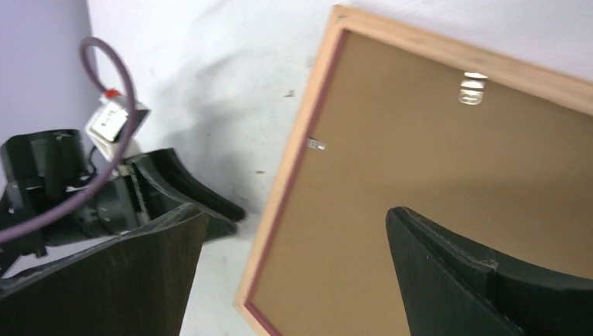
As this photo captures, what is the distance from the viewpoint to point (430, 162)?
24.7 centimetres

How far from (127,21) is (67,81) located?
0.19m

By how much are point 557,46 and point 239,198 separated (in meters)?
0.32

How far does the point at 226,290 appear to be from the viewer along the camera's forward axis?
1.406 ft

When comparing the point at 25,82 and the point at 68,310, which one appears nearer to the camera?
the point at 68,310

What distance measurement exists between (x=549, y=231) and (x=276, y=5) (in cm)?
29.4

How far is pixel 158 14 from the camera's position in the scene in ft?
1.53

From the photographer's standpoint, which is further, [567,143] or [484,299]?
[567,143]

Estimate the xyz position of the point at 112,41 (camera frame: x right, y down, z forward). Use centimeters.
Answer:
(-31.2, -21.5, 56.6)

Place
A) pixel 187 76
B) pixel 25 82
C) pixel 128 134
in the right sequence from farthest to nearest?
1. pixel 25 82
2. pixel 187 76
3. pixel 128 134

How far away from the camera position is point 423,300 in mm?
106

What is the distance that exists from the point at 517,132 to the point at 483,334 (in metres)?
0.18

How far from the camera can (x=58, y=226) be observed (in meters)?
0.33

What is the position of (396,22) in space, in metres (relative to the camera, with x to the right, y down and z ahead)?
(0.075, -0.109, 0.250)

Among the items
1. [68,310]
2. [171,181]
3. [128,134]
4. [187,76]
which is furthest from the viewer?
[187,76]

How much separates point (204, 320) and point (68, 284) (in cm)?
45.5

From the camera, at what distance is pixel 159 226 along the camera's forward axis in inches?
4.36

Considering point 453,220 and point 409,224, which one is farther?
point 453,220

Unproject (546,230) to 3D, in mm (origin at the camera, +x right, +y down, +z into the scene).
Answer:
(156, 39, 204)

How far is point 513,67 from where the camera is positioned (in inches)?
8.17

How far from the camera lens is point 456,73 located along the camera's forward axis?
0.23 meters

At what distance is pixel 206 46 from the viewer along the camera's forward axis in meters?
0.41

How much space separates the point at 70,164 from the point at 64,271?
1.072 ft
